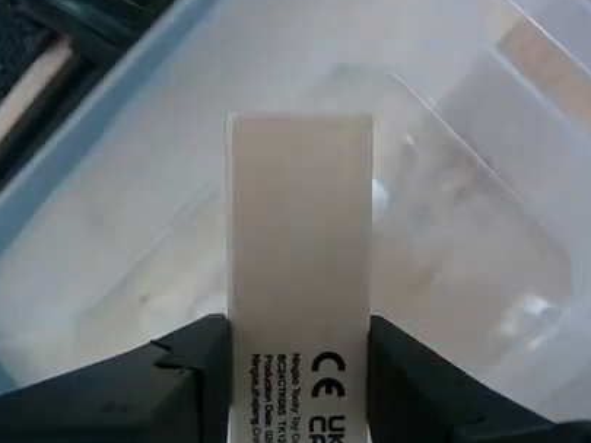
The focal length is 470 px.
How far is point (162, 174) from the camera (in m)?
0.189
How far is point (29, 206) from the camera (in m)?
0.198
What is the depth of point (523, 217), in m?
0.159
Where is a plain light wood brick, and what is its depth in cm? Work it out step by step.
Position in the image: (298, 242)
Endpoints: (228, 314), (369, 316)
Apparent size = sqrt((369 - 228)**2 + (316 - 314)**2) = 141 px
Actual size ~ 2.7 cm
Depth = focal length * actual size / apparent size = 470 * 2.7 / 141 = 9.0 cm
